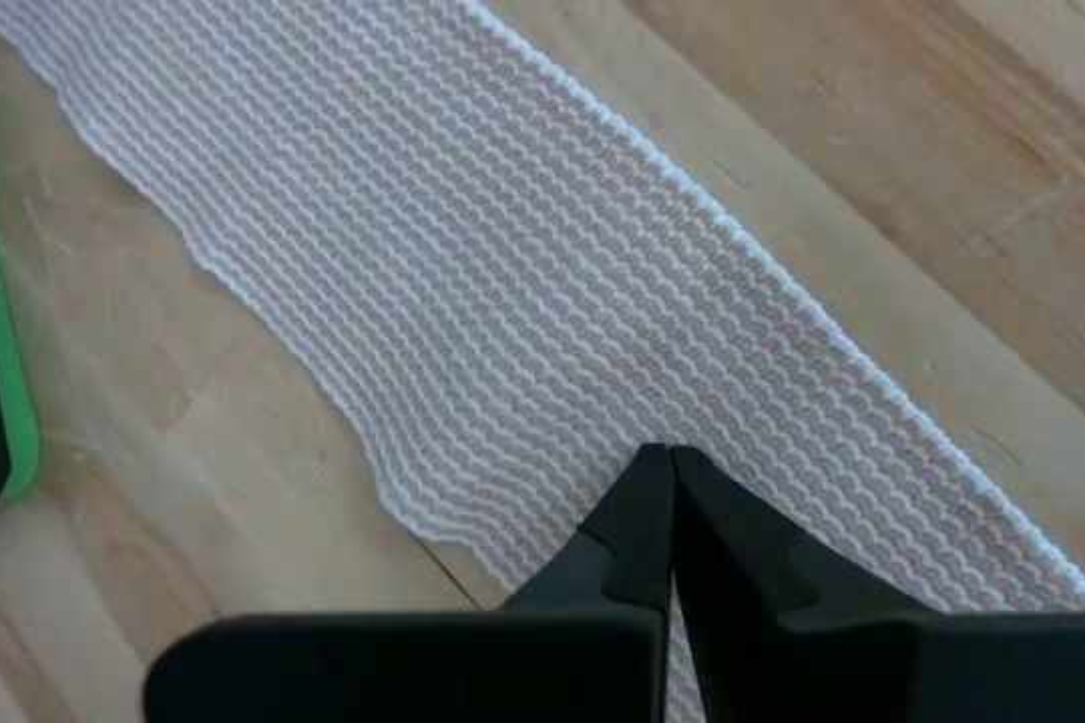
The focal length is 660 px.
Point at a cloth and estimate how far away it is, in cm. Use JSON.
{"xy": [535, 312], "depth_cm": 11.4}
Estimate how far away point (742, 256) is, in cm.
10.3
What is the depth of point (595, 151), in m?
0.109
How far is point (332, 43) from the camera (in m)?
0.122
